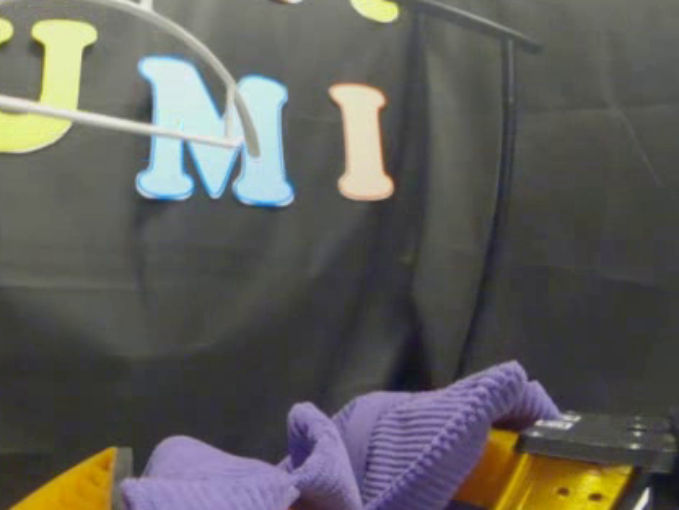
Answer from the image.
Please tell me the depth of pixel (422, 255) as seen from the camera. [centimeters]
116.1 centimeters
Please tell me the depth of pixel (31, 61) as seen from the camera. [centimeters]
77.9 centimeters
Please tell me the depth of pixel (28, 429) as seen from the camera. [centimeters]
76.4 centimeters
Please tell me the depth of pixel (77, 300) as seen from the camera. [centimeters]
80.9 centimeters
